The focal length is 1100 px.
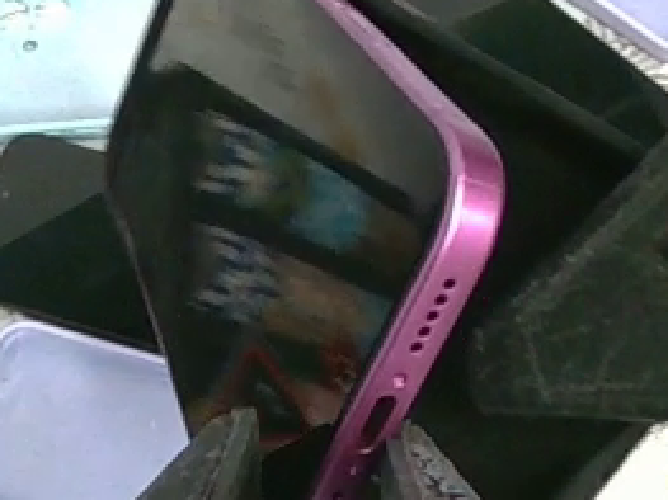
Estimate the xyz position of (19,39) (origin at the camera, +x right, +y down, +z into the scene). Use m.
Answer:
(-0.132, -0.088, 0.461)

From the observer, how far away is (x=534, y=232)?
0.556 feet

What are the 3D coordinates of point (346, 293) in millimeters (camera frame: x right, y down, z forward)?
(2, 6, 148)

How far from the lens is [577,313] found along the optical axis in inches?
5.96

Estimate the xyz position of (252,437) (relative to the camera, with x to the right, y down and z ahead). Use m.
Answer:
(-0.010, 0.024, 0.138)

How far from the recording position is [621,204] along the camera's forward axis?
5.81 inches

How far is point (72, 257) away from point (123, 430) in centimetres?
7.1

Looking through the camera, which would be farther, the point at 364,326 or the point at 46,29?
the point at 46,29

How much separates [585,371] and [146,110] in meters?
0.082

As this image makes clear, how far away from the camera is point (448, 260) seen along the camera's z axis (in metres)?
0.133

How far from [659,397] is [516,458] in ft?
0.084

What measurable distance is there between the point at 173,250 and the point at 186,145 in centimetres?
1.7

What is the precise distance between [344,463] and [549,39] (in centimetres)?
34.9

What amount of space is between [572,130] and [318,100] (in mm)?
40

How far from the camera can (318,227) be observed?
0.152m

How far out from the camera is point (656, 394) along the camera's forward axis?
0.149m

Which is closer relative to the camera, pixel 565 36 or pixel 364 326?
pixel 364 326

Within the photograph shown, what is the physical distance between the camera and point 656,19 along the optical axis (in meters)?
0.473

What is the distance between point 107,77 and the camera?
0.455 meters

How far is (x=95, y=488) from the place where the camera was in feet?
1.299
